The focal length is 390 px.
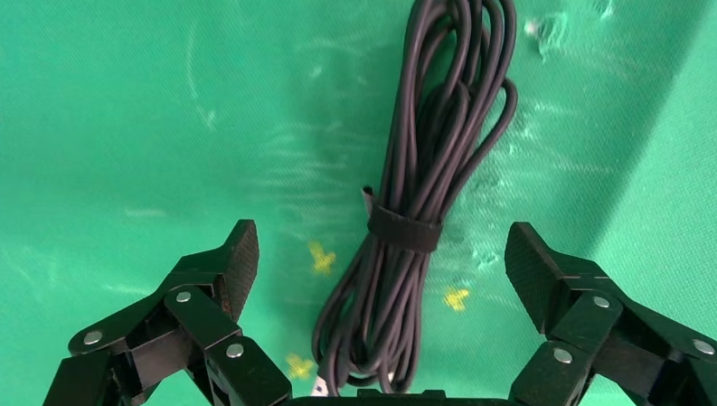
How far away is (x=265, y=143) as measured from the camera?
17.0 centimetres

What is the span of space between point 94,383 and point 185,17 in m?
0.137

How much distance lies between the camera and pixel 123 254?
19.1 cm

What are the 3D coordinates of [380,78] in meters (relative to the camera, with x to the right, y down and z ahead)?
(0.009, -0.050, 0.159)

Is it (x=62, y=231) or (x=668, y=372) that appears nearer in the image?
(x=668, y=372)

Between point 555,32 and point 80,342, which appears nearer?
point 80,342

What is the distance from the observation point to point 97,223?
0.615 ft

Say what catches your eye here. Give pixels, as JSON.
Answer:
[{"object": "data cable", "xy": [419, 213]}]

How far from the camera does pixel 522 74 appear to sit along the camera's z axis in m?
0.154

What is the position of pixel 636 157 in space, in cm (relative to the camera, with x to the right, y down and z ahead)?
(11.4, -1.9, 16.0)

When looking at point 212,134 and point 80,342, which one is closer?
point 80,342

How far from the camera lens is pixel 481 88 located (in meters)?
0.146

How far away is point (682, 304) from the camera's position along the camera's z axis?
0.579 feet

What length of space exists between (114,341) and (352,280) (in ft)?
0.331

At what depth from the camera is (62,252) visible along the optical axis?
0.193 meters

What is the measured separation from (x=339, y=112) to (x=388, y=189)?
1.51 inches

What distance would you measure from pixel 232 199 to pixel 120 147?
5.5cm

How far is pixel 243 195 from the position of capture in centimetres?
17.8
